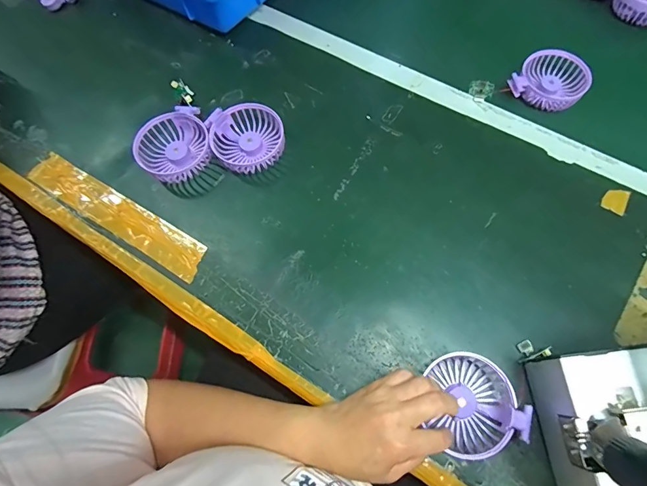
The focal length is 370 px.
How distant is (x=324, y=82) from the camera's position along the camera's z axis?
20.71 inches

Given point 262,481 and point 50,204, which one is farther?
point 50,204

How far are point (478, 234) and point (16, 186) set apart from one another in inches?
22.90

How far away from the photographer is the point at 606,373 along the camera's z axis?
0.287m

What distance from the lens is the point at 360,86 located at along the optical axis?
51.8cm

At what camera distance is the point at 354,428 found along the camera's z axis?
0.322m

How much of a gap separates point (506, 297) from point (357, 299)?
0.164 meters

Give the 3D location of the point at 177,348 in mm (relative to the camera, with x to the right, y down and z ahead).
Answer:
(-360, 263, 962)

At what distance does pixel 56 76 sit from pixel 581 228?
0.757m

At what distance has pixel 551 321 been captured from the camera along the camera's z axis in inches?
14.82

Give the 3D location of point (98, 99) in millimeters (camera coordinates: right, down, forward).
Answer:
(-321, -207, 564)

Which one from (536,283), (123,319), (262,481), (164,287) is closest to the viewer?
(262,481)

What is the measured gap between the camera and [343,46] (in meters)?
0.553

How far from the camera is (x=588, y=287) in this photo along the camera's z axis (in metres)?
0.388

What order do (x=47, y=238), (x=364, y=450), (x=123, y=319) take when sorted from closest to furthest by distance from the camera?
(x=364, y=450) → (x=47, y=238) → (x=123, y=319)

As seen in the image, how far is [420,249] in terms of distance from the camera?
425mm

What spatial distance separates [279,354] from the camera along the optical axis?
1.313ft

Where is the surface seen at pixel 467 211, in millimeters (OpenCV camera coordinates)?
(173, -37, 434)

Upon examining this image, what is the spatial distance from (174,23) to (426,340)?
22.49 inches

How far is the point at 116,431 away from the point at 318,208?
0.289m

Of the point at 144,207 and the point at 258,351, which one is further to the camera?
the point at 144,207

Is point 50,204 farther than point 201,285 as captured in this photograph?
Yes

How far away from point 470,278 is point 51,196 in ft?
1.705
